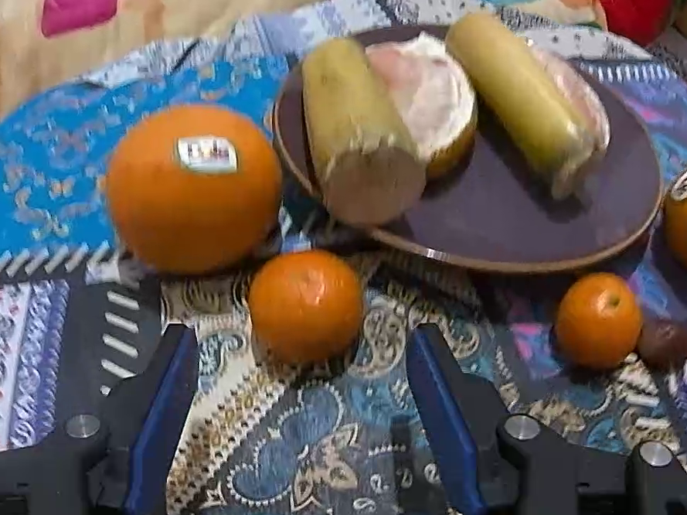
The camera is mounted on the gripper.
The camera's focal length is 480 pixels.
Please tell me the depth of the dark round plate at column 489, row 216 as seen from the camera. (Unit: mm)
Along the camera's viewing axis, the dark round plate at column 489, row 216 is 187 mm out.

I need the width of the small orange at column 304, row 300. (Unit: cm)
Edge to edge, the small orange at column 304, row 300 spans 4 cm.

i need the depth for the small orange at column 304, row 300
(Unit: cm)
Seen from the camera, the small orange at column 304, row 300 lies at a depth of 14 cm.

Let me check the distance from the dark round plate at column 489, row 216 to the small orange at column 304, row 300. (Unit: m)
The estimated distance from the small orange at column 304, row 300 to the dark round plate at column 489, row 216 is 0.09 m.

